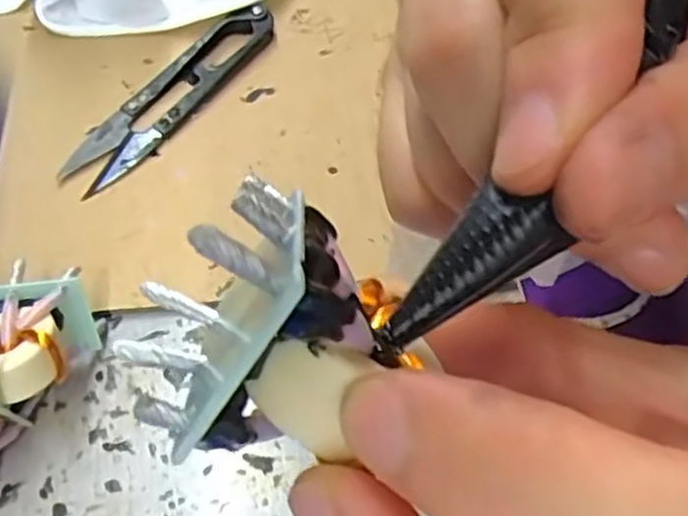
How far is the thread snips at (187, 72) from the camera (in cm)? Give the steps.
Opposite edges: (62, 181), (267, 8)
True size ≈ 10.0 cm
Size in pixels = √((267 − 62)² + (181 − 8)²) = 268 px
Focal length ≈ 750 px
Depth = focal length × true size / size in pixels = 750 × 10.0 / 268 = 28.0 cm
